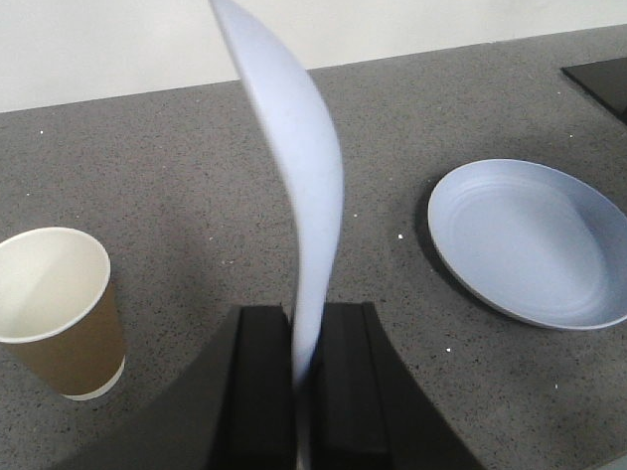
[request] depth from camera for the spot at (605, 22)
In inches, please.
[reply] Estimated at 36.3in.
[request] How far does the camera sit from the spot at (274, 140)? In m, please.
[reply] Somewhere near 0.090m.
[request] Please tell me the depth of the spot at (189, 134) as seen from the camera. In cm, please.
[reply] I'd estimate 62.0cm.
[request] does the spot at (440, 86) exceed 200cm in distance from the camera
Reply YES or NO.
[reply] NO
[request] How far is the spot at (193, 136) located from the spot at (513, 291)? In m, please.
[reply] Around 0.413m.
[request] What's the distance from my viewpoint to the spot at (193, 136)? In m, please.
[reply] The spot at (193, 136) sits about 0.618m away.
